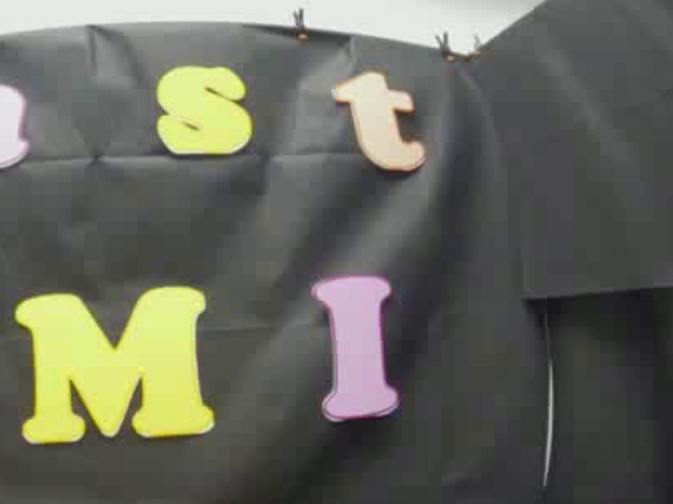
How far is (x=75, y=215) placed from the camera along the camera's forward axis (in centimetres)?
95.5

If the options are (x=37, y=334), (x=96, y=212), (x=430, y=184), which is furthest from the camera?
(x=430, y=184)

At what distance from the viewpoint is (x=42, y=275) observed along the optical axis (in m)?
0.891

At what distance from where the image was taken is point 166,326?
0.959 metres

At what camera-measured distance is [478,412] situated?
111.1 centimetres

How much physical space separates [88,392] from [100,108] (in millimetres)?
693

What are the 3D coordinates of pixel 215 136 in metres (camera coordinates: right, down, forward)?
(-0.241, -0.292, 1.145)

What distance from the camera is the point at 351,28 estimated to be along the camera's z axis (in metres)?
1.482

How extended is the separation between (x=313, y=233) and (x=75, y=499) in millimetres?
765

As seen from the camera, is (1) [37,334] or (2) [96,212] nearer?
(1) [37,334]

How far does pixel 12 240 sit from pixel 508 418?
1.129 m

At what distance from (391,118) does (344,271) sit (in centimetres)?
50.7

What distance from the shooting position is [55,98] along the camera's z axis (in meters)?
1.022

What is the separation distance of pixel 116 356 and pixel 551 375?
990 mm

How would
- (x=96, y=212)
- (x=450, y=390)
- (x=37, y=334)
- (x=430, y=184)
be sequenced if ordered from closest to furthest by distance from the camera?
(x=37, y=334) → (x=96, y=212) → (x=450, y=390) → (x=430, y=184)

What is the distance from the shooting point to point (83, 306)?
0.909m

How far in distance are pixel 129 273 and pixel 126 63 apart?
0.590m

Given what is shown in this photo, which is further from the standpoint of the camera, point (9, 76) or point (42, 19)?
point (42, 19)

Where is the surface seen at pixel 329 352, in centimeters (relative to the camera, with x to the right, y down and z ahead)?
(-1.2, 22.1, 104.3)

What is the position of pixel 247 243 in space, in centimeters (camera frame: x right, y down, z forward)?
(-17.9, -1.8, 108.0)

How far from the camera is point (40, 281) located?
0.886 m

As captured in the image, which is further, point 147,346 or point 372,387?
point 372,387

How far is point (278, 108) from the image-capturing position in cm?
123.7
